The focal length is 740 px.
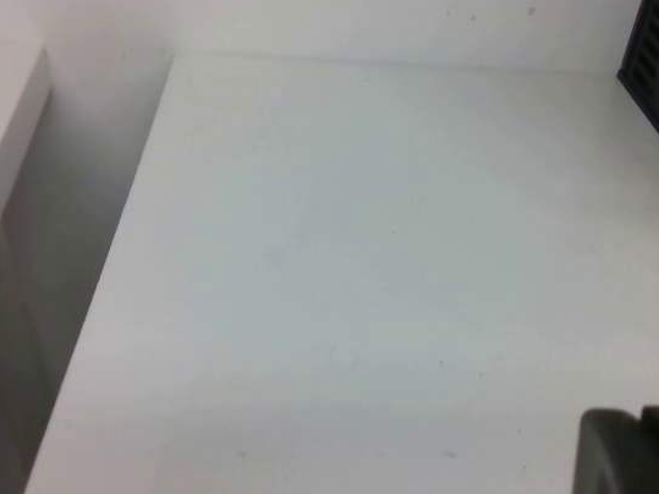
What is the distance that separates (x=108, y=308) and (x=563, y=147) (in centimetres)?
31.5

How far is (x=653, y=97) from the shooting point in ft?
1.76

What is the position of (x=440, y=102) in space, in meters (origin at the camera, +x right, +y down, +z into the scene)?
(0.080, -0.104, 0.532)

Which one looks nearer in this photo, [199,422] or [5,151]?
[199,422]

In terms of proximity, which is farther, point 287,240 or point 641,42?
point 641,42

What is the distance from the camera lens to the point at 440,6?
1.800 ft

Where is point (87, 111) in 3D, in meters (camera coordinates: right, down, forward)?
(-0.189, -0.106, 0.590)

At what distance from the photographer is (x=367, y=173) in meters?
0.45

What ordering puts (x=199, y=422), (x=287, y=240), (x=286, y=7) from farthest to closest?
(x=286, y=7) > (x=287, y=240) > (x=199, y=422)

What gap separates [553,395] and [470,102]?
0.28 meters

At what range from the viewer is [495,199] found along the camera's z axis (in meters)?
0.44

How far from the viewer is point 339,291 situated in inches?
14.09

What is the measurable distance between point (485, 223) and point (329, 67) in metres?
0.21

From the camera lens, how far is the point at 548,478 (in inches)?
11.09

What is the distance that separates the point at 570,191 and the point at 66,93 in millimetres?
380

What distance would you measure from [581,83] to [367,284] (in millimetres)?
309

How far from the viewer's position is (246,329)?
0.33m

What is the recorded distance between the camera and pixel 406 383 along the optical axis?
1.030 feet

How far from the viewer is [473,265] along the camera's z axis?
0.38 m

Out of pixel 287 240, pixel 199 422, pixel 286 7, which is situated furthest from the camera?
pixel 286 7

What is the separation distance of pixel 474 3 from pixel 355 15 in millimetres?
88

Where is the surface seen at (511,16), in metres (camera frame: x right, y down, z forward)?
(0.135, -0.171, 0.556)
